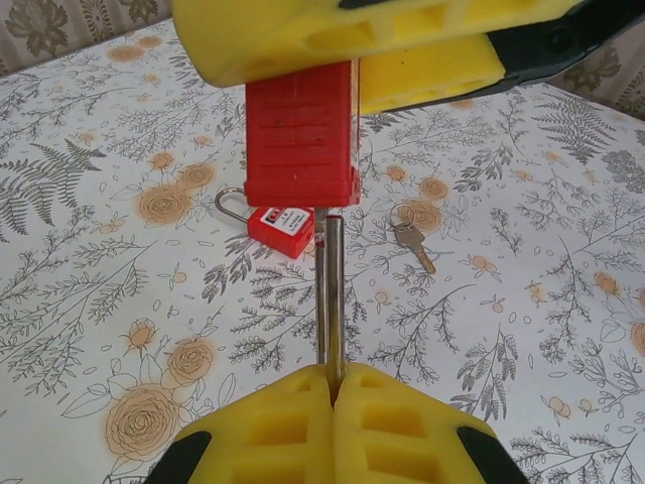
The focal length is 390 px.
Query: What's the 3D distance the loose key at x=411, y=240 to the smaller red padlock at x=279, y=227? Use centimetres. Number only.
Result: 11
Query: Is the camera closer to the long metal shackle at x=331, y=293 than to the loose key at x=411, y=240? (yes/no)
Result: Yes.
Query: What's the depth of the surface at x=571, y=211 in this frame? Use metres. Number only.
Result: 0.37
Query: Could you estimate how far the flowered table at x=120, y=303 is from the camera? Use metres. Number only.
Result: 0.27
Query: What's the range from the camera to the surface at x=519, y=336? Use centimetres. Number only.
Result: 28
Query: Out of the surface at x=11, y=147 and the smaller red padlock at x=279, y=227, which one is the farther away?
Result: surface at x=11, y=147
